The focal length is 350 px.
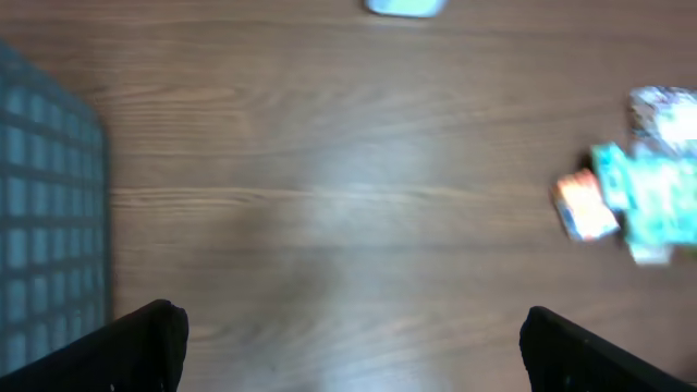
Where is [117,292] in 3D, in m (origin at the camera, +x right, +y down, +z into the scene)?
(-0.267, 0.109, 0.400)

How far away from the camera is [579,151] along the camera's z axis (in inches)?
18.70

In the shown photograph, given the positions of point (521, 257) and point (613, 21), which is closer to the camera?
point (521, 257)

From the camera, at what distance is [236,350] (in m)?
0.410

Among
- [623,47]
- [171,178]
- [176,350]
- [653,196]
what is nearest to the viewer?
[176,350]

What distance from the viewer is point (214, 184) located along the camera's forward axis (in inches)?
16.57

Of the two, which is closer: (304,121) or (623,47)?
(304,121)

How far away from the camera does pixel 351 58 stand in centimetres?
45.1

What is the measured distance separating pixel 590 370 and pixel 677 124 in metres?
0.558

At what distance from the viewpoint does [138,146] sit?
41.5 centimetres

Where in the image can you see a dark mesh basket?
(49, 218)

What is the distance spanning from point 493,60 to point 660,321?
1.365 feet

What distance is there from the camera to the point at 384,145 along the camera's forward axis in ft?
1.465

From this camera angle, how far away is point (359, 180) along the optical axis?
0.440 m

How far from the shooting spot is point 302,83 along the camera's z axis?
441 mm

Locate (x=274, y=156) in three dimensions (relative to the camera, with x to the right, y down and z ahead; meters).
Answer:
(-0.092, -0.050, 0.431)

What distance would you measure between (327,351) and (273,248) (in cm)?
13.8

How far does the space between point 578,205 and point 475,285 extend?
16.4cm
